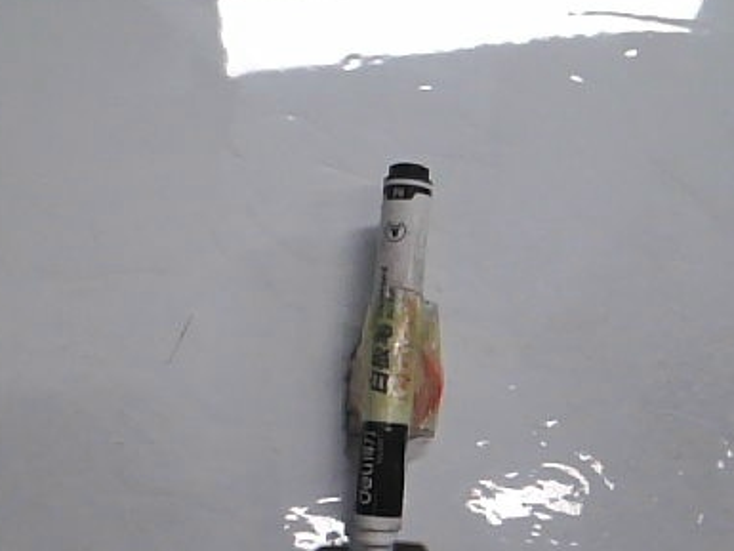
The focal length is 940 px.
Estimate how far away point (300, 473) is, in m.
0.299
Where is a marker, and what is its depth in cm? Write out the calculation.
Position in the image: (391, 330)
Endpoints: (366, 387), (413, 390)
Span in the image = sqrt((413 - 366)**2 + (390 - 387)**2) = 47 px
Actual span ~ 1.4 cm
Depth = focal length * actual span / span in the image = 940 * 1.4 / 47 = 28.0 cm
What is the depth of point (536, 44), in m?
0.333
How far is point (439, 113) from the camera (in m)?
0.325
